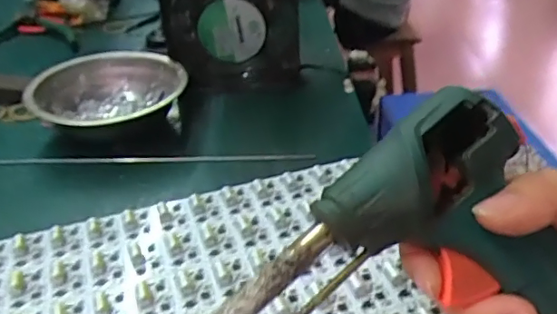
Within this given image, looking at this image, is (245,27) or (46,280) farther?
(245,27)

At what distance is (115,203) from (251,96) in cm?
18.3

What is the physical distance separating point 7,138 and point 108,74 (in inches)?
4.10

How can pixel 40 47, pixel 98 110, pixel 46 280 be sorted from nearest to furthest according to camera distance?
pixel 46 280, pixel 98 110, pixel 40 47

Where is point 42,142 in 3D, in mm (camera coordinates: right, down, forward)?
(-195, -12, 453)

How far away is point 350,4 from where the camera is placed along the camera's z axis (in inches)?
57.75

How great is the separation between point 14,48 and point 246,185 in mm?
434

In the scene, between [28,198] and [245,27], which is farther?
[245,27]

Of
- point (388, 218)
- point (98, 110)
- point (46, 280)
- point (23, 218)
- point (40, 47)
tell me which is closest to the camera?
point (388, 218)

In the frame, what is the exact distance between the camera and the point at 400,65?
5.526ft

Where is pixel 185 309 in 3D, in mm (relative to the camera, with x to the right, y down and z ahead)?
(-50, 82, 297)

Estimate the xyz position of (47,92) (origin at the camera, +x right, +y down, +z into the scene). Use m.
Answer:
(-0.200, -0.056, 0.476)

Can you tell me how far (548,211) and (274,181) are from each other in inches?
8.38

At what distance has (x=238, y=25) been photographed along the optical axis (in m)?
0.500

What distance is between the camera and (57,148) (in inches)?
17.27

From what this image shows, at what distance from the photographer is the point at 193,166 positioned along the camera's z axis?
42.6 centimetres

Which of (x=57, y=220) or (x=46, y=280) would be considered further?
(x=57, y=220)

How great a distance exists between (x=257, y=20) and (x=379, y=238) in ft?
1.051

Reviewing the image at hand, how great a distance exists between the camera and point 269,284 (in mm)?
219

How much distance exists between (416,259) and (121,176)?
0.843 feet

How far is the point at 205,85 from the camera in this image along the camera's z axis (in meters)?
0.531

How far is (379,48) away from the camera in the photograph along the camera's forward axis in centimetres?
173.0

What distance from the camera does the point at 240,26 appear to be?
0.503 meters
